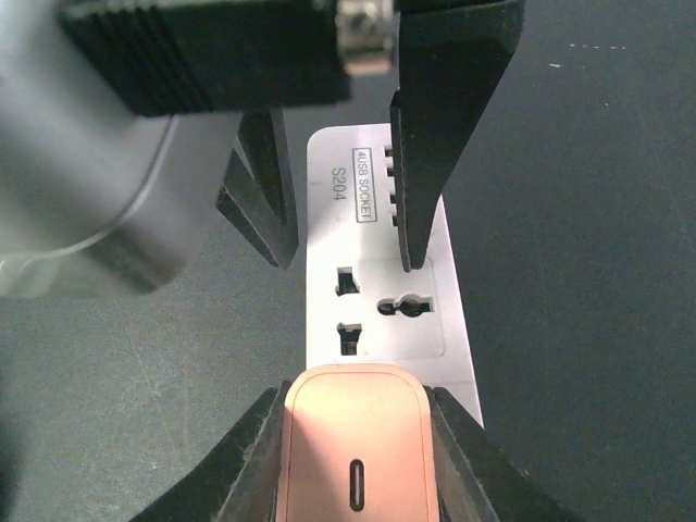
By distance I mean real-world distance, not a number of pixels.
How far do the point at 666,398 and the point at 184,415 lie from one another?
0.555 ft

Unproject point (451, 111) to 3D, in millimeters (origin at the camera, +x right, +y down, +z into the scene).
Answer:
(22, -31, 86)

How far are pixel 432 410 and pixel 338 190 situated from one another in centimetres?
9.6

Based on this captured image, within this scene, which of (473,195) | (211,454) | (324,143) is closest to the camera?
(211,454)

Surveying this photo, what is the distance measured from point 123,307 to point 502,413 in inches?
5.92

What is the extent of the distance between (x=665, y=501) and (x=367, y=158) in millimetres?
150

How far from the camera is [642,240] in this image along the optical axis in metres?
0.18

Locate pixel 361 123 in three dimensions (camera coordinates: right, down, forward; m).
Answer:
(0.009, -0.070, 0.216)

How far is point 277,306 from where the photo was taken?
170 millimetres

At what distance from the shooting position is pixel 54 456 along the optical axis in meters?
0.15

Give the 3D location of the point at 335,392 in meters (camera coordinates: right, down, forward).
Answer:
(-0.001, 0.025, 0.083)

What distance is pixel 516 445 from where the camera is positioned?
143 mm

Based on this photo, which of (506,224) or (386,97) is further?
(386,97)

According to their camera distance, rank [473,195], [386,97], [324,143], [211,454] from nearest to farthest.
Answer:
[211,454]
[324,143]
[473,195]
[386,97]

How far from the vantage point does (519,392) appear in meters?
0.15

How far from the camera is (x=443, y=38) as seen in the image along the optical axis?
74mm

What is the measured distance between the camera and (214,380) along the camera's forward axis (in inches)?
6.19

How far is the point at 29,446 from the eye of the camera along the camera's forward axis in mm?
149

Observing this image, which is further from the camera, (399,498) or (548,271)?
(548,271)

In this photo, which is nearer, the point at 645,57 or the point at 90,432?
the point at 90,432

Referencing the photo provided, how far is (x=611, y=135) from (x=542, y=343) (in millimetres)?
117

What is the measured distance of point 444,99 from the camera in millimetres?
84

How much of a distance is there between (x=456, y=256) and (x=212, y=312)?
3.99 inches
